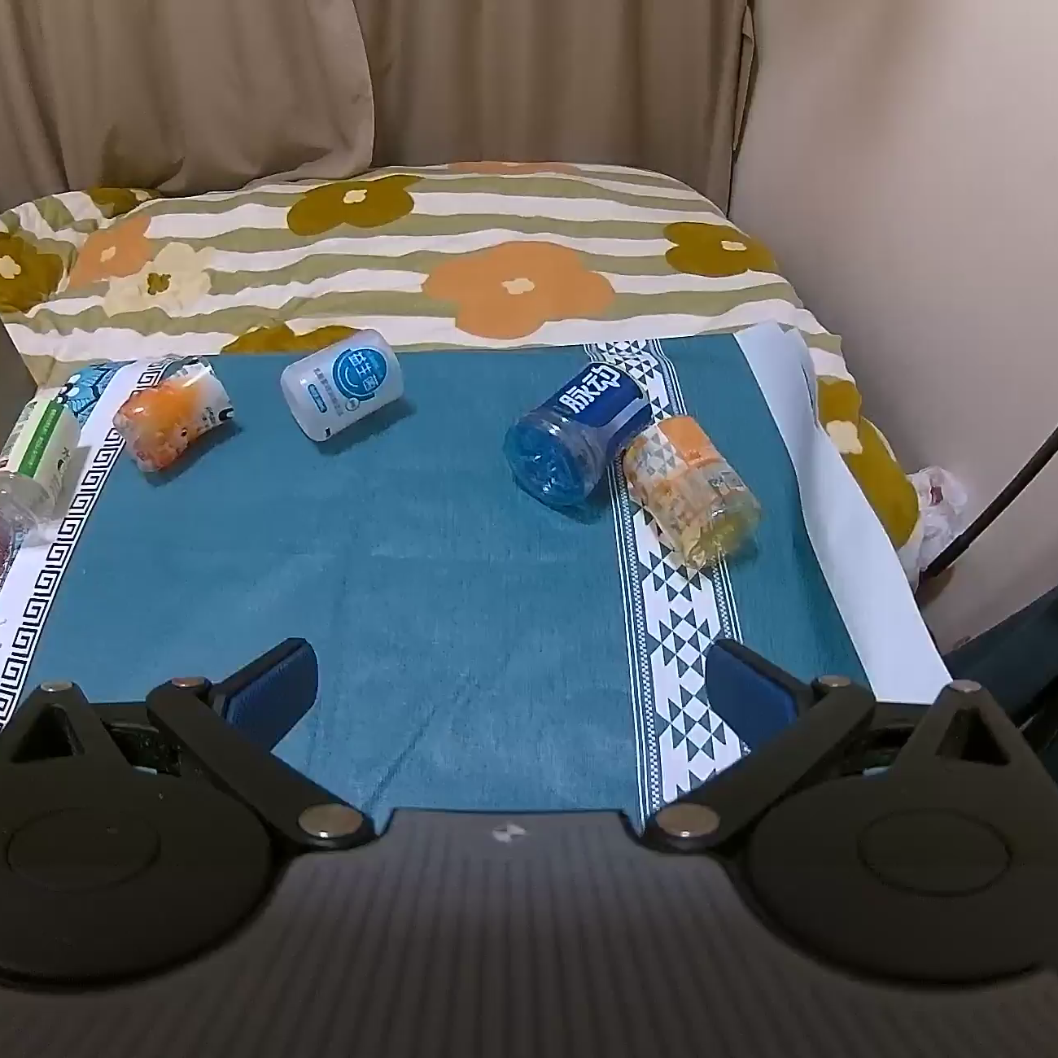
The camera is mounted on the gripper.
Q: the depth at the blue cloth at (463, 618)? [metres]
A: 0.349 m
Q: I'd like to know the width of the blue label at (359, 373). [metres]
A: 0.038 m
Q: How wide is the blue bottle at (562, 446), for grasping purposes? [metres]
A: 0.055 m
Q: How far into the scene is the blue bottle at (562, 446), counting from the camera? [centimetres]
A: 36.3 cm
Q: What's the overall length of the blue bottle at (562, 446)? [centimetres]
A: 10.2 cm
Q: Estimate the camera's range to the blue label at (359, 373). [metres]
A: 0.410 m
